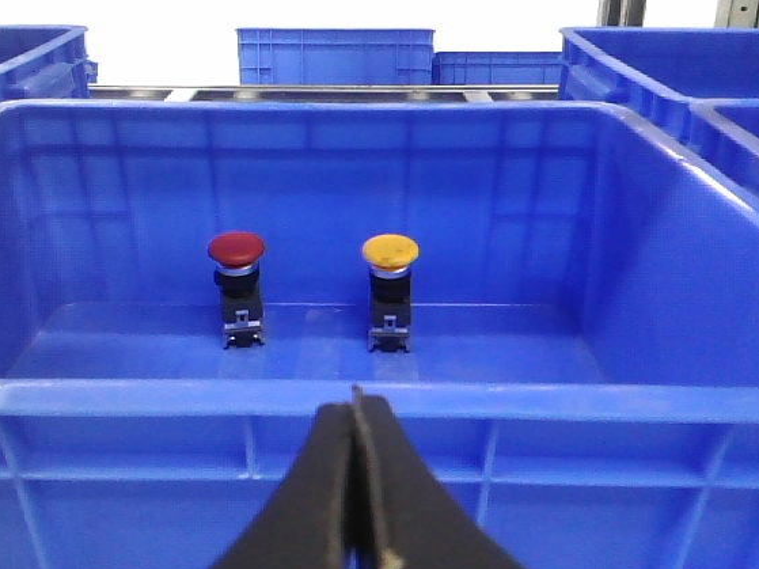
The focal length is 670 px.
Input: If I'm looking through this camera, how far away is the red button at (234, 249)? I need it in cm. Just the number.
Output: 45.4
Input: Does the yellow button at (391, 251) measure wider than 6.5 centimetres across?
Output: no
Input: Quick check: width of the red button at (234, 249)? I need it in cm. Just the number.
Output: 3.8
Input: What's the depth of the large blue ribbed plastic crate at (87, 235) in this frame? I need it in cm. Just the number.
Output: 50.3
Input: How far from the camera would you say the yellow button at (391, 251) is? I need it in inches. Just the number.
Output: 17.7
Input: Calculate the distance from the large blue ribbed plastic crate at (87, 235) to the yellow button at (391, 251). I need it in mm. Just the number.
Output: 231
